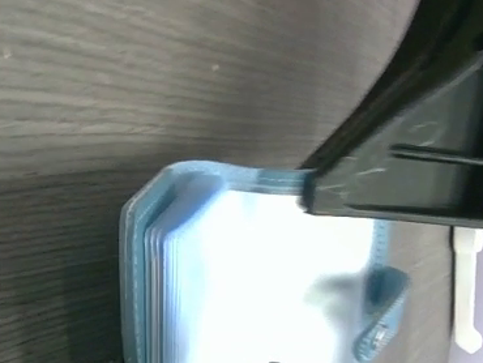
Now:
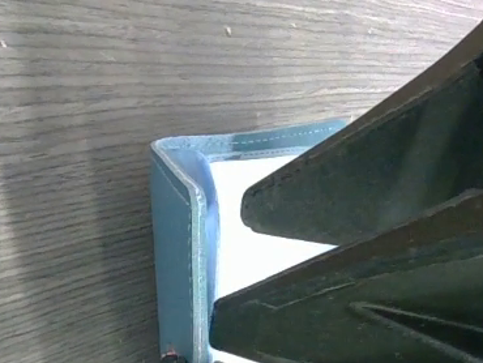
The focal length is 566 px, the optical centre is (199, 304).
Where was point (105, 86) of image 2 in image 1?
[100, 109]
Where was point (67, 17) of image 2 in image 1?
[70, 35]
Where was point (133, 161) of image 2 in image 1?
[118, 188]
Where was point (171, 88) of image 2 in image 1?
[161, 118]
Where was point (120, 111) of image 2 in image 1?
[112, 136]
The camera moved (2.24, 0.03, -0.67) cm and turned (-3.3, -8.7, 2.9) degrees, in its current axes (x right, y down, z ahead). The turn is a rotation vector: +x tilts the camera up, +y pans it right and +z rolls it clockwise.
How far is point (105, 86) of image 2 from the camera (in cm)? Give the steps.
Match in image 1: (100, 109)
Lens distortion: small
With the camera's turn undone = (100, 109) rotated by (3.3, 8.7, -2.9) degrees = (175, 78)
Shift in x = 175 - 105 = 70 px
Pixels from centre = 175 - 199 = -24 px
Depth = (focal length · move right - pixels from centre · move ahead) / shift = (566 · 2.24 - (-24) · (-0.67)) / 70 = (1267.84 - 16.08) / 70 = 1251.76 / 70 = 17.9 cm
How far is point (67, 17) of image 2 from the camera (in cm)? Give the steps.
Match in image 1: (70, 35)
Lens distortion: small
With the camera's turn undone = (70, 35) rotated by (3.3, 8.7, -2.9) degrees = (141, 6)
Shift in x = 141 - 67 = 74 px
Pixels from centre = 141 - 199 = -58 px
Depth = (focal length · move right - pixels from centre · move ahead) / shift = (566 · 2.24 - (-58) · (-0.67)) / 74 = (1267.84 - 38.86) / 74 = 1228.98 / 74 = 16.6 cm
